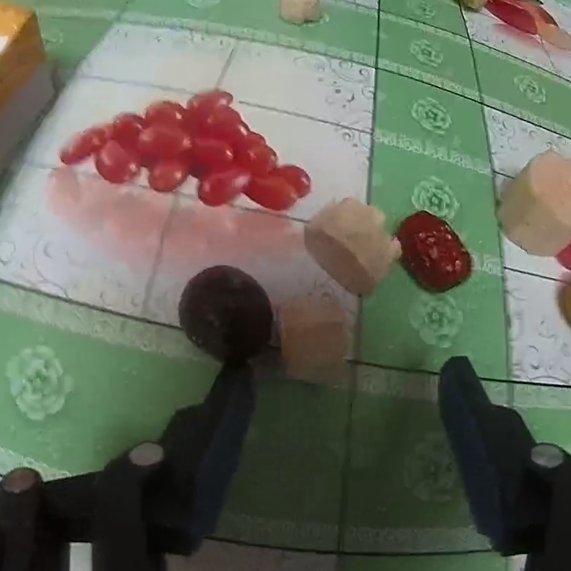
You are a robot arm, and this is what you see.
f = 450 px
Operator: Judging by the image, how wide do you think the dark round fruit @ (226, 313) is (cm)? Answer in JSON.
Robot: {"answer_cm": 2.8}
